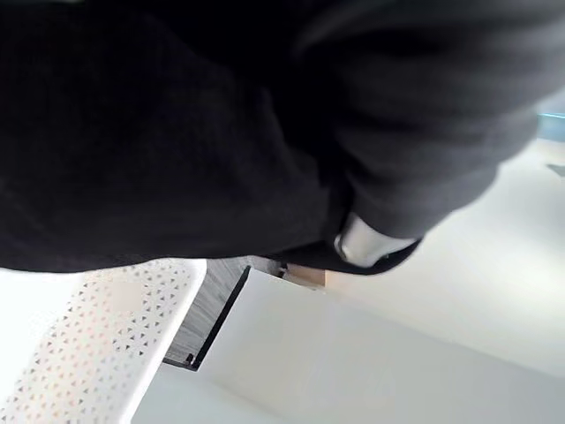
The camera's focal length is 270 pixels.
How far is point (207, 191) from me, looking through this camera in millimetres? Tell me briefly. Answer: Roughly 66 mm.
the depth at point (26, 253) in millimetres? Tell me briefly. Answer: Approximately 76 mm.
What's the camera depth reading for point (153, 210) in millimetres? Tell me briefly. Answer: Approximately 68 mm.
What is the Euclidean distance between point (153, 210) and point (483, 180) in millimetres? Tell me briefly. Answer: Looks like 83 mm.
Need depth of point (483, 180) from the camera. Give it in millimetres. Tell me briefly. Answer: 67 mm from the camera.
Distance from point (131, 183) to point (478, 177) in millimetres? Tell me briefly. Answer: Just about 84 mm.
